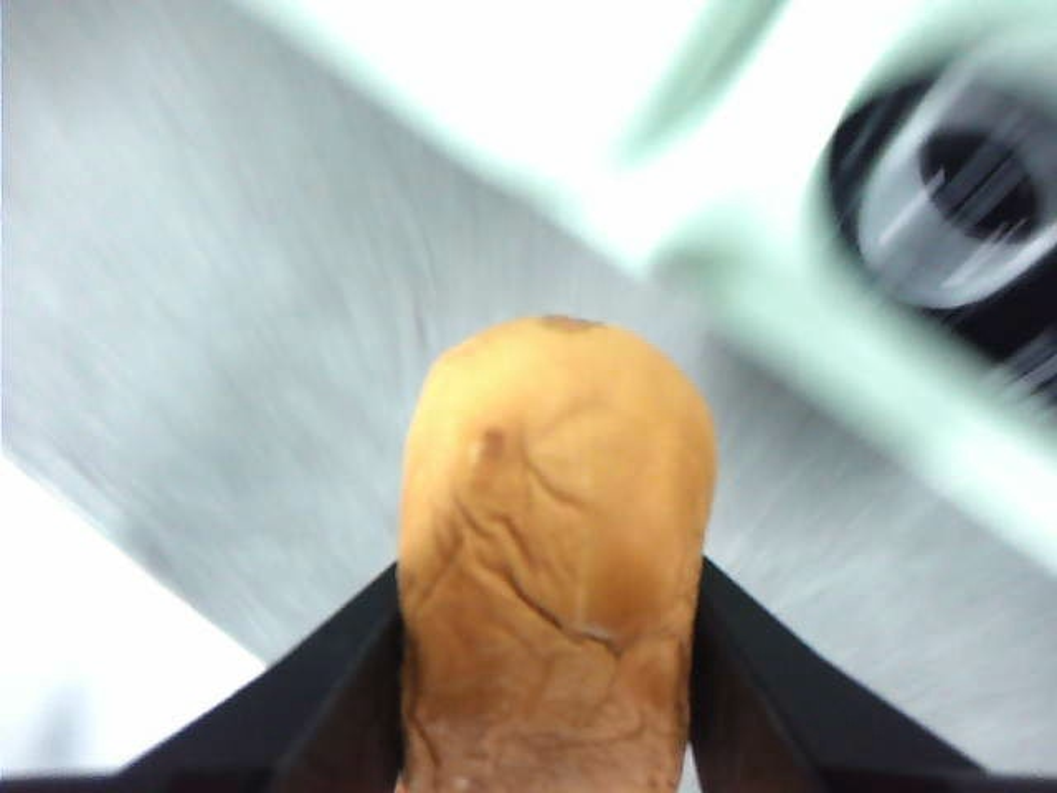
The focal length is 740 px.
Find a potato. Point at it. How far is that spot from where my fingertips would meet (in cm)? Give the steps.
Where the fingertips would meet: at (547, 573), depth ~ 12.3 cm
Potato: at (554, 531), depth ~ 9.1 cm
Ahead = object depth - fingertip depth = 9.1 - 12.3 = -3.2 cm
Right of the fingertips ~ 0.1 cm
Down from the fingertips ~ -1.3 cm
Total distance = sqrt(ahead**2 + right**2 + down**2) = sqrt((-3.2)**2 + 0.1**2 + (-1.3)**2) = 3.5 cm
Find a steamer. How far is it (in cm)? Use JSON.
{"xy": [948, 197], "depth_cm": 13.0}
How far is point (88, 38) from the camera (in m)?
0.25
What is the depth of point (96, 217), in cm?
26.4
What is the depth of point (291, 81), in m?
0.23
